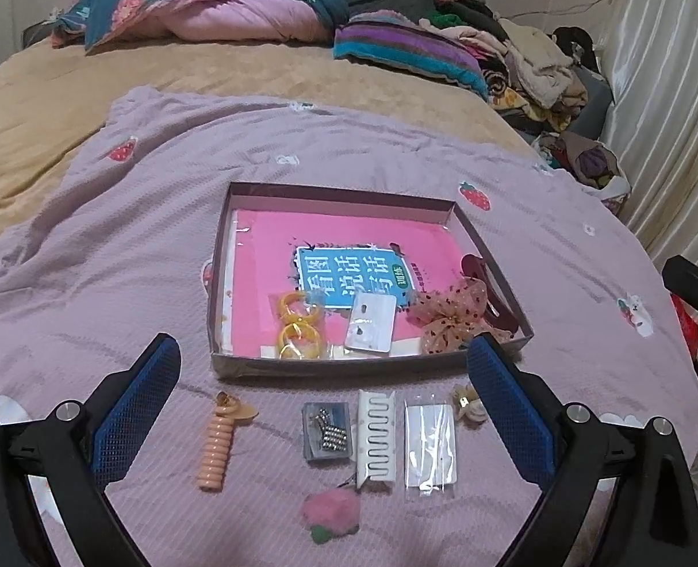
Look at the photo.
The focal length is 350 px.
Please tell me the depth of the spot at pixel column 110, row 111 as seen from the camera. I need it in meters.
0.503 meters.
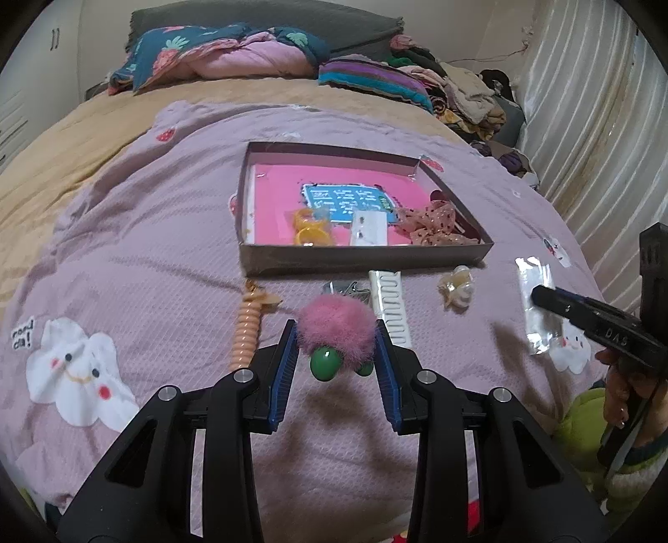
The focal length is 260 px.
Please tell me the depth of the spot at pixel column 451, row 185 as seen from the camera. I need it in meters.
0.454 meters.
